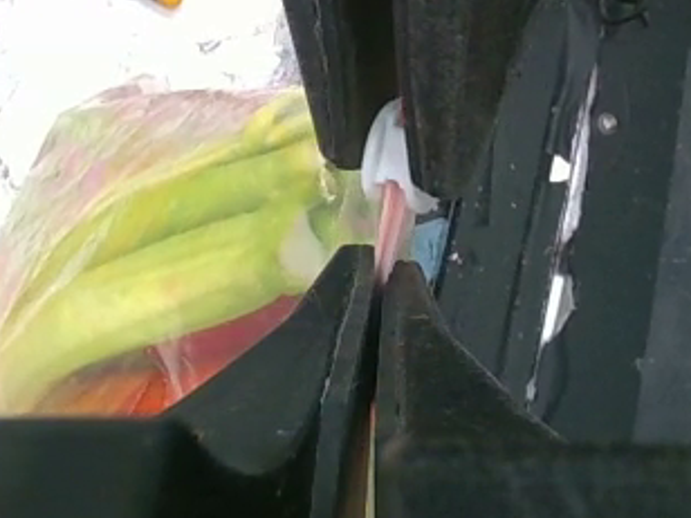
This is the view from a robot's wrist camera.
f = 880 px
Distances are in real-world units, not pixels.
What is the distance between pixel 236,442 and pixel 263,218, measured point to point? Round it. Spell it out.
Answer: twelve centimetres
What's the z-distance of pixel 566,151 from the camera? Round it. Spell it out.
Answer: forty-nine centimetres
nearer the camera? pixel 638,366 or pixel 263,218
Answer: pixel 263,218
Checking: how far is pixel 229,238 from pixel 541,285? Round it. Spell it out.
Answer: thirty-one centimetres
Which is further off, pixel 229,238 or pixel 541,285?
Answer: pixel 541,285
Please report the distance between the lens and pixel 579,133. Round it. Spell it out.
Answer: fifty centimetres
